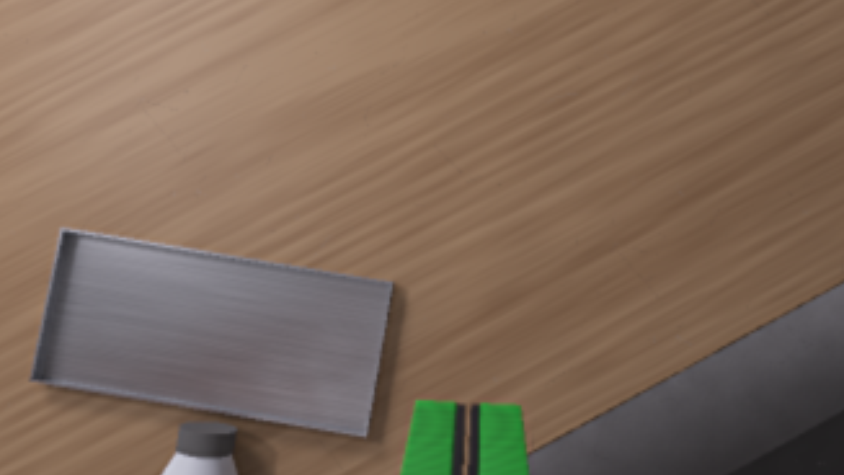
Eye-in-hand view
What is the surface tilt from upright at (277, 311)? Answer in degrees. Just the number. 90
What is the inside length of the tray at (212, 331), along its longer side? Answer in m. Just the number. 0.193
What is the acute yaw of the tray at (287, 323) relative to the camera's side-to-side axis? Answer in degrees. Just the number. 10
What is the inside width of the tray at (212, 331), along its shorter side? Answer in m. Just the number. 0.087
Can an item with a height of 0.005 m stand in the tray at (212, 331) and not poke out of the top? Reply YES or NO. YES
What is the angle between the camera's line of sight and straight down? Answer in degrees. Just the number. 7
